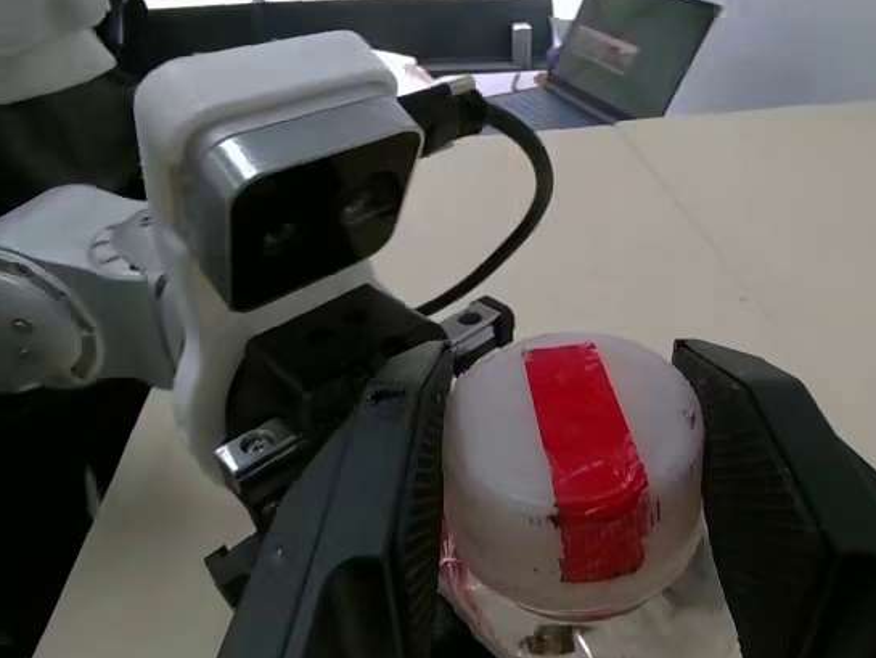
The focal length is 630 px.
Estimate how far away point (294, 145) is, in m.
0.106
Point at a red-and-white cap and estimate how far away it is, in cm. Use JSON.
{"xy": [573, 472], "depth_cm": 8.0}
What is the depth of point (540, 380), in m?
0.094
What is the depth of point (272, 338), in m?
0.148
